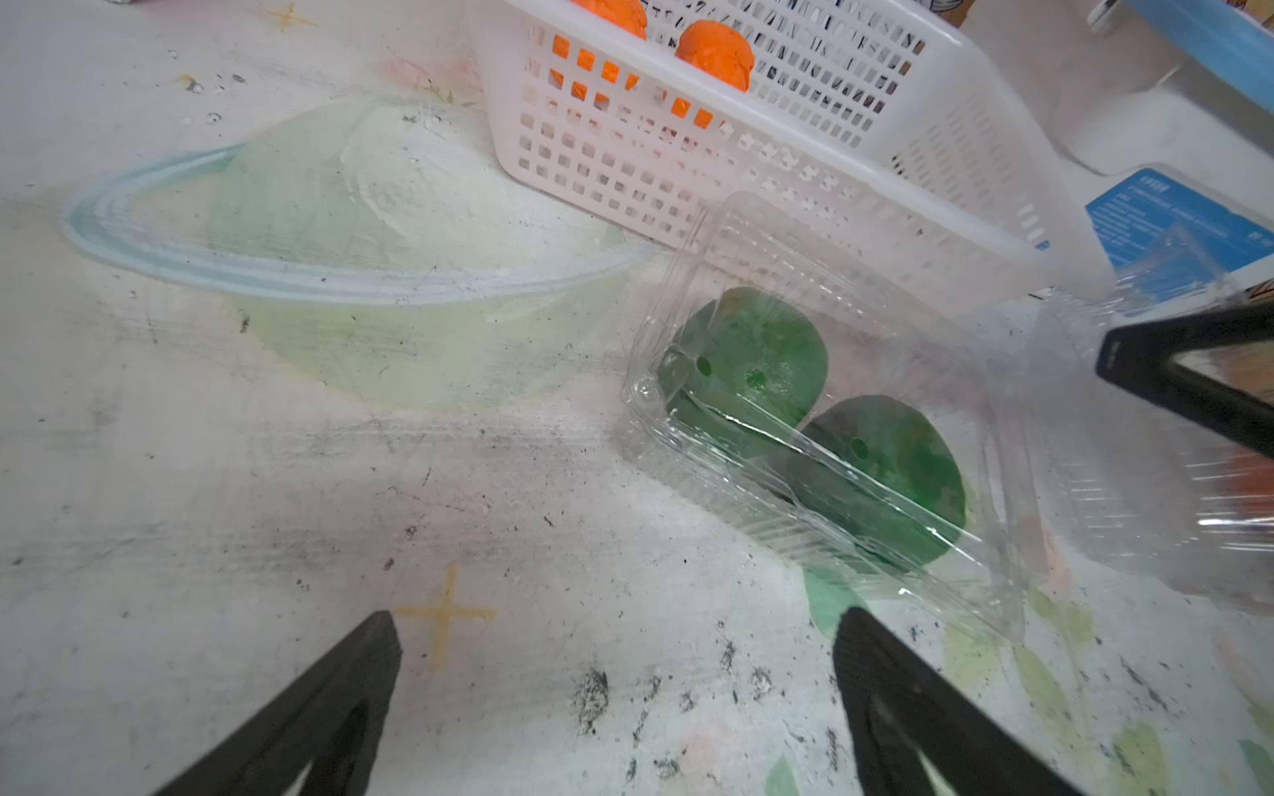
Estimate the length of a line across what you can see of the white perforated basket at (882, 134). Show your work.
Physical span ≈ 32.1 cm
Edge pixels: (498, 157), (1054, 157)
Span in pixels = 1054 − 498 = 556 px
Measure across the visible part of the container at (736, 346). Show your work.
Physical span ≈ 26.5 cm
Edge pixels: (655, 300), (1042, 550)
Span in pixels = √((1042 − 655)² + (550 − 300)²) = 461 px
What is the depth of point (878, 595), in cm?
21.1
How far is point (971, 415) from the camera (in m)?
0.296
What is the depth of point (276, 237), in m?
0.194
